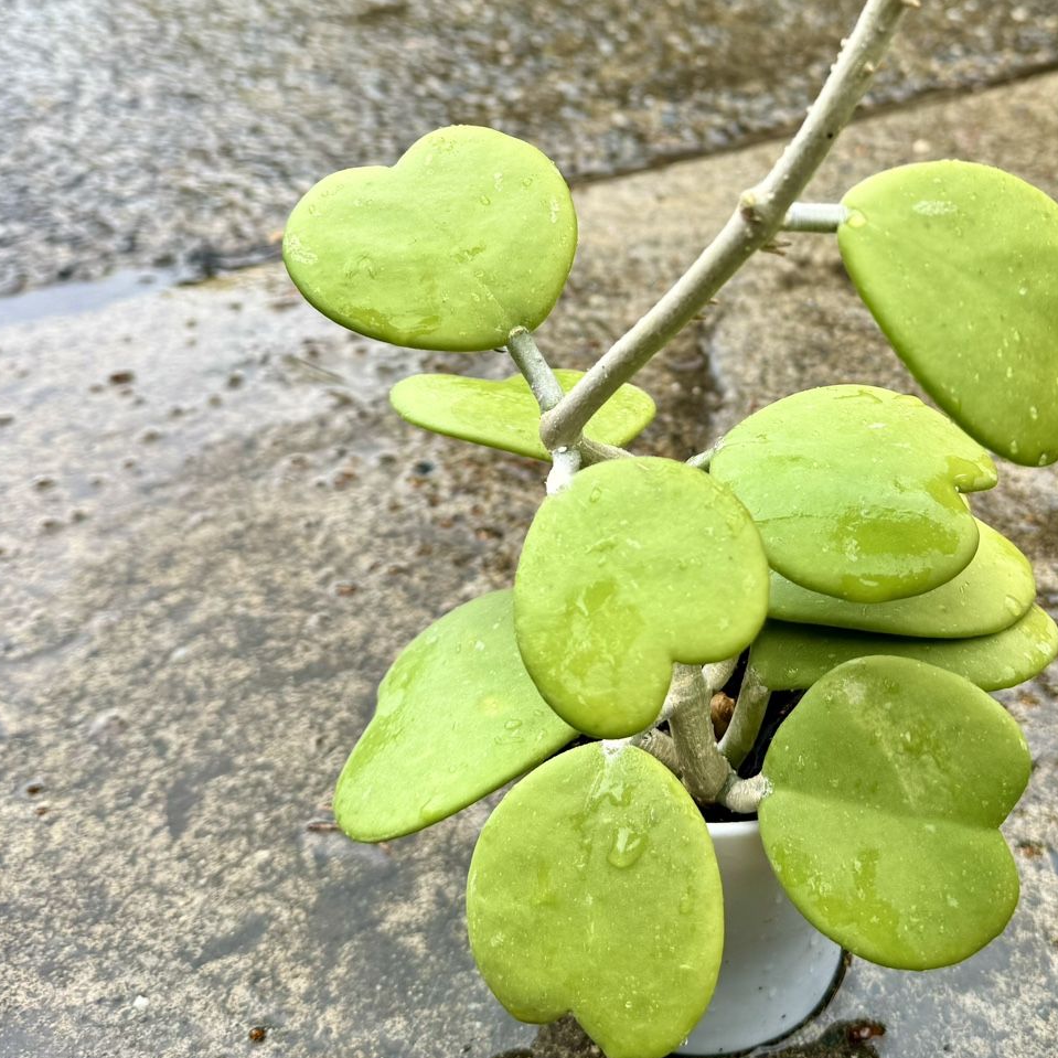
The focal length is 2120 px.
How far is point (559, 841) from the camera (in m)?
0.434
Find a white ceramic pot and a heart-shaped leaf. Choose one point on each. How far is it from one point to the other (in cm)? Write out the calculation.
White ceramic pot: at (759, 953), depth ≈ 50.1 cm
Heart-shaped leaf: at (896, 811), depth ≈ 44.9 cm
Difference across the image ≈ 5.4 cm
Depth difference = 50.1 - 44.9 = 5.2 cm
Distance = √(difference across the image² + depth difference²) = √(5.4² + 5.2²) = 7.5 cm
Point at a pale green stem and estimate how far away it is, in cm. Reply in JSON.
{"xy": [696, 735], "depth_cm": 48.3}
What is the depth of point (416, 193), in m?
0.467
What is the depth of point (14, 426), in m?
0.718
